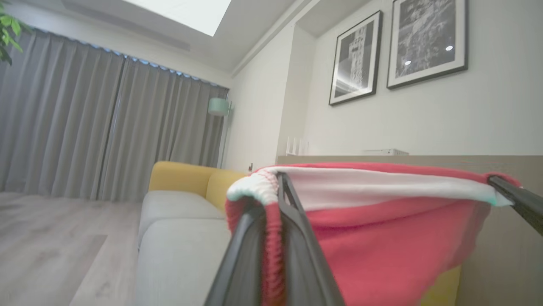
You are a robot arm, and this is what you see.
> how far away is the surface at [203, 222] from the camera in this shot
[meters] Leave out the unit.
1.23
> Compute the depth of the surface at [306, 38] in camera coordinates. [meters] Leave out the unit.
2.04
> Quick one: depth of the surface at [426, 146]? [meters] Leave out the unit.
1.08
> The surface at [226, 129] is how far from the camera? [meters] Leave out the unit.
3.35
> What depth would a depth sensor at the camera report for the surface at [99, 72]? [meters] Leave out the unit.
2.73
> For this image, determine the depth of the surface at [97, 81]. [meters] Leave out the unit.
2.72
